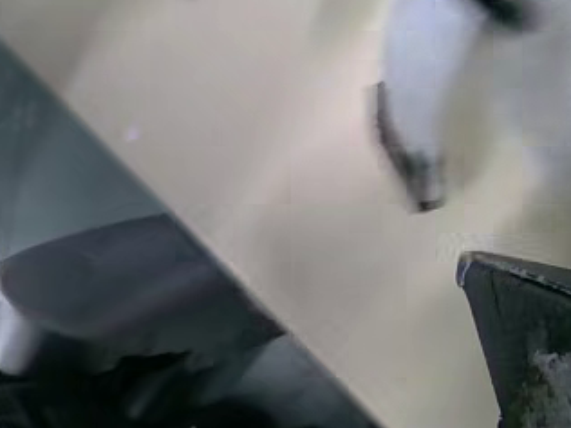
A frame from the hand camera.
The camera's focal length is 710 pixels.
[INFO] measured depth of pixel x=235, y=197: 20.0 centimetres
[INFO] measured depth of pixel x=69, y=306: 40.1 centimetres
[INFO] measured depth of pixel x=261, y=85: 20.7 centimetres
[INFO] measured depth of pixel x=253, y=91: 20.8 centimetres
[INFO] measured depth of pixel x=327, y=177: 18.6 centimetres
